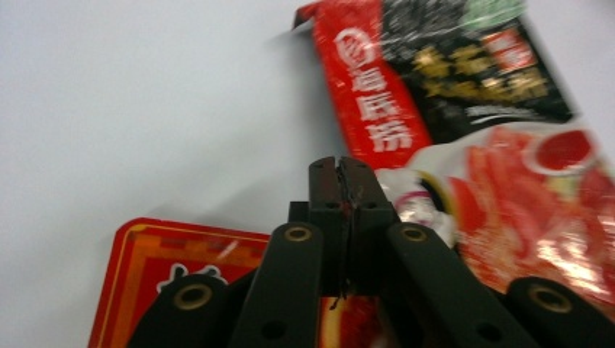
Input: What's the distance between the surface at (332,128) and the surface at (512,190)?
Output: A string stretched from the surface at (332,128) to the surface at (512,190) would measure 9.7 centimeters.
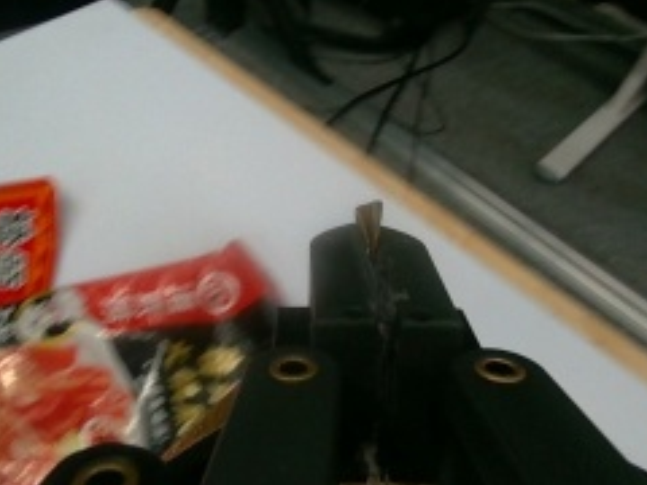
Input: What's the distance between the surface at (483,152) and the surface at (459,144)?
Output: A string stretched from the surface at (483,152) to the surface at (459,144) would measure 6.4 centimeters.
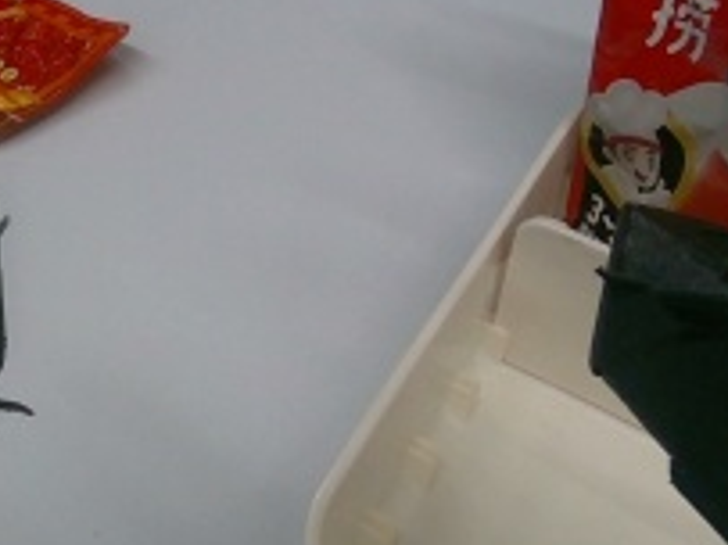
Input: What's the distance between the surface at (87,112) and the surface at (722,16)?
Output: A string stretched from the surface at (87,112) to the surface at (722,16) would measure 24.6 centimeters.
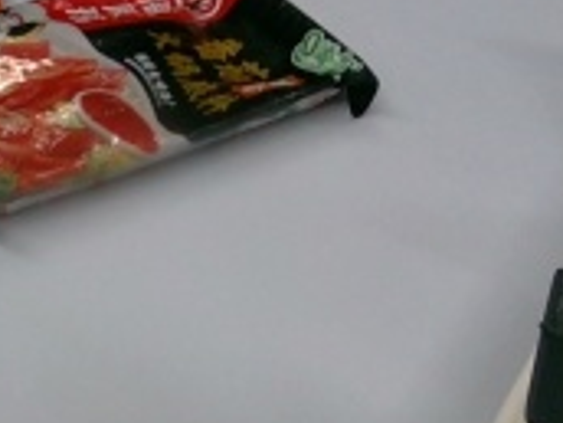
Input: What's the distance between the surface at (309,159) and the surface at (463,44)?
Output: A string stretched from the surface at (309,159) to the surface at (463,44) would measure 12.4 centimeters.
